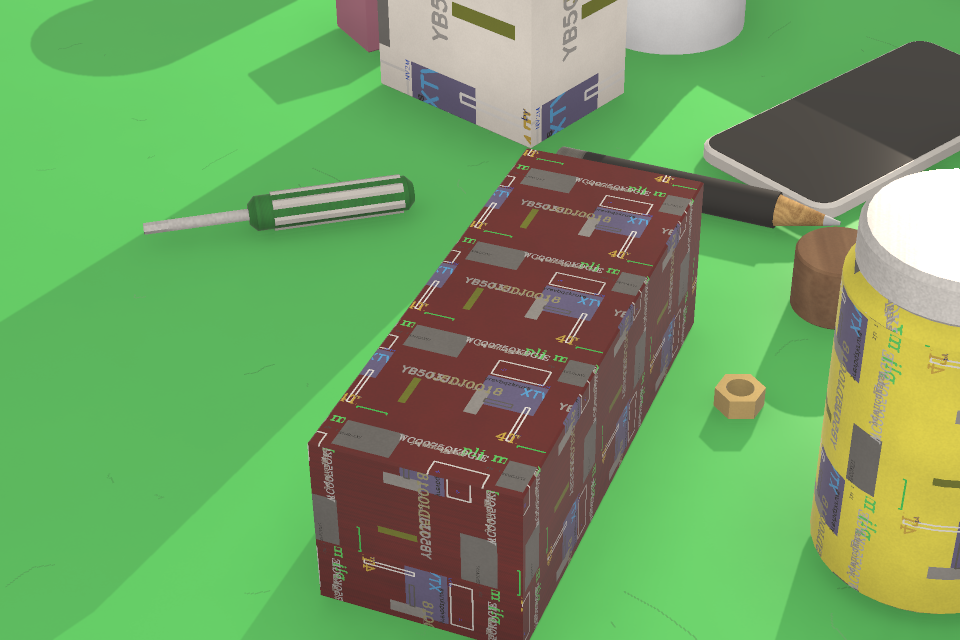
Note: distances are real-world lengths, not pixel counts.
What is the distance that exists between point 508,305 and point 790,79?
0.315m

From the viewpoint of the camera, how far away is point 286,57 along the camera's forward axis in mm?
883

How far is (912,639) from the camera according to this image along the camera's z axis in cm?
56.2

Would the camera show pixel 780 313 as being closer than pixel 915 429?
No

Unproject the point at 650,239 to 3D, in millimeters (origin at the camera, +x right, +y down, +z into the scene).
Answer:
(60, -28, 629)

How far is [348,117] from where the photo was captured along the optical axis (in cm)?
83.4

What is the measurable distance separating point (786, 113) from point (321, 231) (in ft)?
0.727

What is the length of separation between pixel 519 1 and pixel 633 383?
0.721 ft

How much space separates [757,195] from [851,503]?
219mm

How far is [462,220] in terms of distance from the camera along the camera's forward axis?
761mm

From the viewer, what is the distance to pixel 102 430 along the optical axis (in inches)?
25.59

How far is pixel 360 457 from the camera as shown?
537 mm

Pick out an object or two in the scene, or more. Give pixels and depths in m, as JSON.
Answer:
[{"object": "phone", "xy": [850, 131], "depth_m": 0.801}, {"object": "nut", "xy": [739, 396], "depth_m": 0.648}]

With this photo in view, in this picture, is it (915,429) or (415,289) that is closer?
(915,429)

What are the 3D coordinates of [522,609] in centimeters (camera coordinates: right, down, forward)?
(1.3, 8.8, 54.7)

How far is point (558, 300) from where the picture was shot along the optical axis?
600 mm

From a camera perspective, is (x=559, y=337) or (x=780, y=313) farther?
(x=780, y=313)

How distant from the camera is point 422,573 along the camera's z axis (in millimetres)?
555
